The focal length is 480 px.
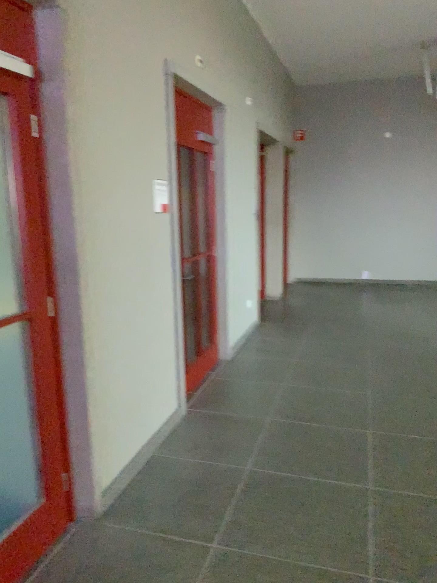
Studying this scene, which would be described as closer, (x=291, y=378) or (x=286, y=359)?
(x=291, y=378)

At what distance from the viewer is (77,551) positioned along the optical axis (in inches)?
86.3

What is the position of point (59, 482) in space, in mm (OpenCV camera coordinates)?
(-750, 936, 2287)

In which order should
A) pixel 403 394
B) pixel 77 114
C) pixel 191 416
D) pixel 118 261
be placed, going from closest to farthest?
pixel 77 114 → pixel 118 261 → pixel 191 416 → pixel 403 394

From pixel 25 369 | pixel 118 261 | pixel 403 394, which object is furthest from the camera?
pixel 403 394

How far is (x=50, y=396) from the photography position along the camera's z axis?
2186mm

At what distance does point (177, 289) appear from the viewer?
3420 mm

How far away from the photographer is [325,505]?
2492 mm

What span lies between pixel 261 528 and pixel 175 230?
1905 mm

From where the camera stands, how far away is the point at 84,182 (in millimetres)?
2254

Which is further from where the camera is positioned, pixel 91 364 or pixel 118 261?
pixel 118 261

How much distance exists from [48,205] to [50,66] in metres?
0.57

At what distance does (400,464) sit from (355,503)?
1.72ft

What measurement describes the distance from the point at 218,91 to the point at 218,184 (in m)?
0.79

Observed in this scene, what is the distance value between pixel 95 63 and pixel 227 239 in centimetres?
253

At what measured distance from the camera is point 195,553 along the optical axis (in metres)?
2.18

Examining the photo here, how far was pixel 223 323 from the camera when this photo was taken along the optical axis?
473cm

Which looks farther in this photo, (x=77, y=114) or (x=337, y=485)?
(x=337, y=485)

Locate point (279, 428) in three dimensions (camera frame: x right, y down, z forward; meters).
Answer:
(0.43, 0.99, 3.35)

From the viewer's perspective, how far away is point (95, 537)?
2.28 metres

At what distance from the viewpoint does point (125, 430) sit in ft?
8.99

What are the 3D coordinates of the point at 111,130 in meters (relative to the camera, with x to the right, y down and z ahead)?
(-0.55, -0.80, 2.50)

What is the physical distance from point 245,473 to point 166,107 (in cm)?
233
